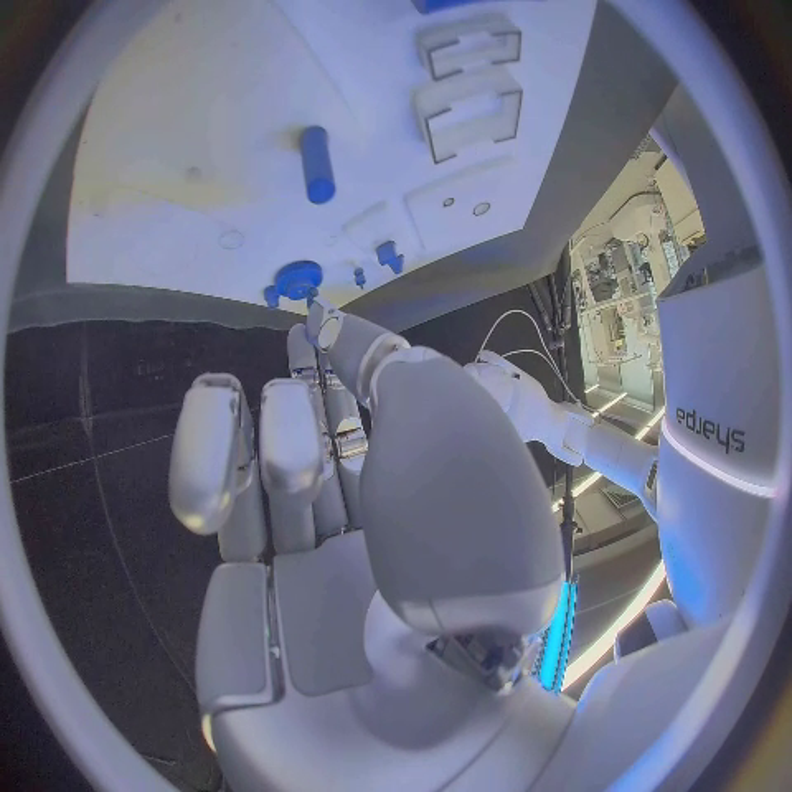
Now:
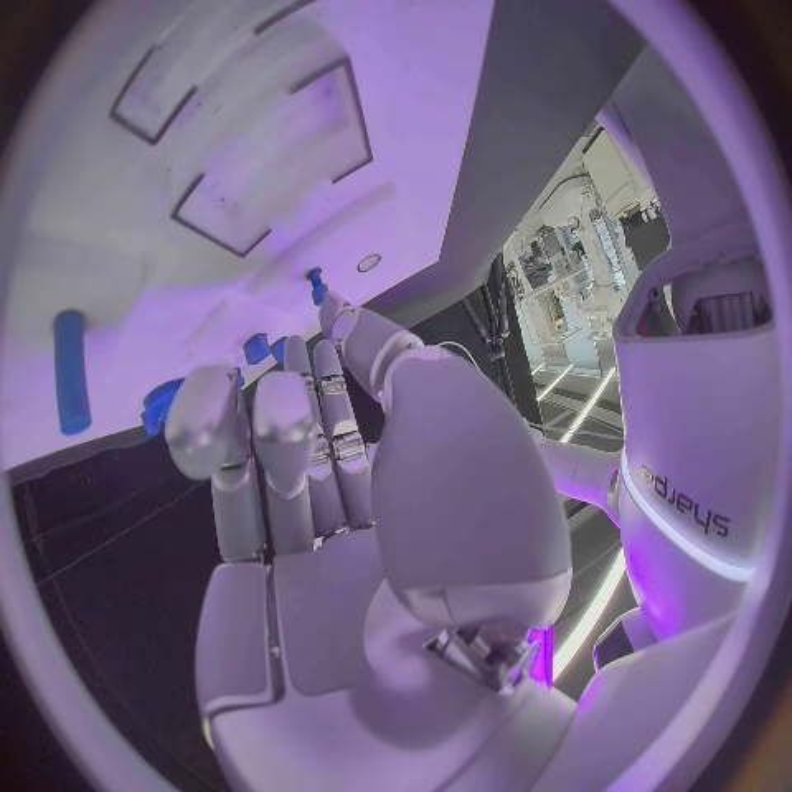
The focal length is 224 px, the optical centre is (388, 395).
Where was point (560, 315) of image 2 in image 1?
[620, 336]
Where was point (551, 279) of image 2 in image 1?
[616, 296]
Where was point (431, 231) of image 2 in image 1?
[524, 199]
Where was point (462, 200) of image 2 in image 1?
[549, 180]
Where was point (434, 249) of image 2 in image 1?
[523, 217]
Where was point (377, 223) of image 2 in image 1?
[495, 179]
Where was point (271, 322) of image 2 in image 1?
[403, 233]
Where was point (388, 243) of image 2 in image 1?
[495, 197]
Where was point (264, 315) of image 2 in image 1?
[403, 224]
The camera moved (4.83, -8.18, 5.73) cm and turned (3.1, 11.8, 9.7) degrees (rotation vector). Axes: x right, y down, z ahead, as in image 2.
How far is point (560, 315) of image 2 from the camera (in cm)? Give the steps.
In image 1: (620, 336)
Lens distortion: too large to triangulate
Depth by eye ≈ 285.5 cm
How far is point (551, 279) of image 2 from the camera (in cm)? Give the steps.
In image 1: (616, 296)
Lens distortion: too large to triangulate
Depth by eye ≈ 264.2 cm
